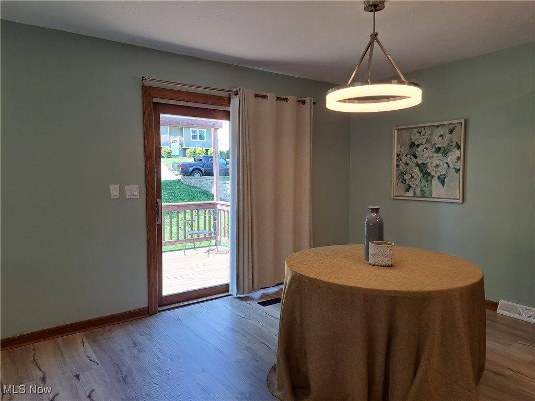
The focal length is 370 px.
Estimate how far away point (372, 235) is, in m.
2.458
